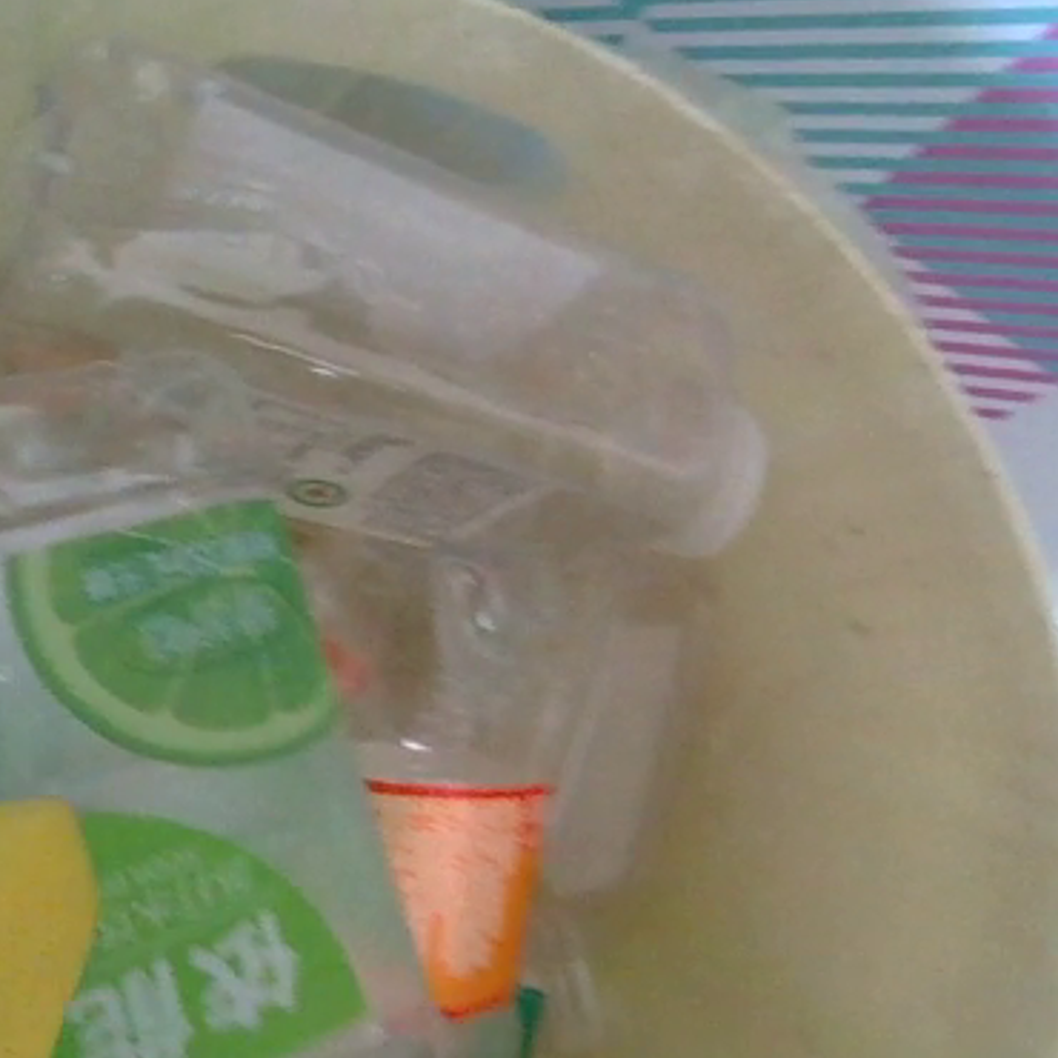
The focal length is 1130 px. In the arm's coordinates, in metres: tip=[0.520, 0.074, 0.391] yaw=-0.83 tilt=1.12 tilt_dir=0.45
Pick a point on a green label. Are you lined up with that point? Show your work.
Green label: at (147, 719)
Spot straight below the gripper: (351, 972)
Offset right in the image ≈ -0.032 m
Offset up in the image ≈ 0.027 m
Image right, in the arm's axes = (cos(yaw), sin(yaw)) = (cos(-0.83), sin(-0.83)) = (0.675, -0.738)
Image up, in the arm's axes = (-sin(yaw), cos(yaw)) = (0.738, 0.675)
Move = offset right × image right + offset up × image up = -0.032 × (0.675, -0.738) + 0.027 × (0.738, 0.675) = (-0.002, 0.042) m
Target = tip + move = (0.520, 0.074) + (-0.002, 0.042) = (0.518, 0.116) m
Distance to move = √((-0.002)² + 0.042²) = 0.042 m
Lined up (within 0.02 m)? 0.042 ≥ 0.02, so no
